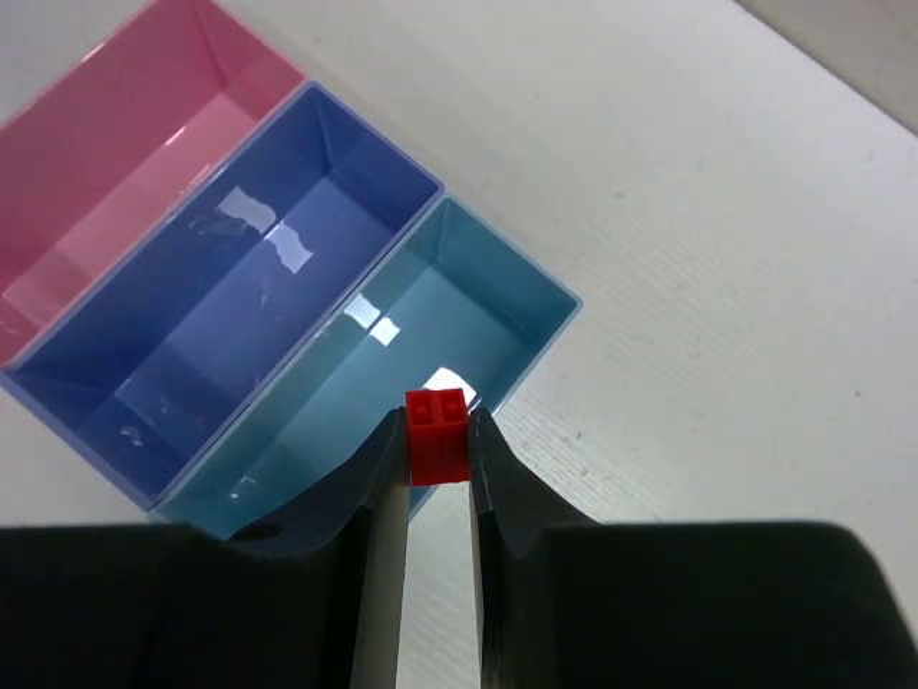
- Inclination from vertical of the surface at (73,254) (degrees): 89
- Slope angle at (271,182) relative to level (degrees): 89
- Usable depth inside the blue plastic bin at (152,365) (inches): 3
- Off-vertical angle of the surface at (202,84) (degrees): 1
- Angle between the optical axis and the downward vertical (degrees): 13
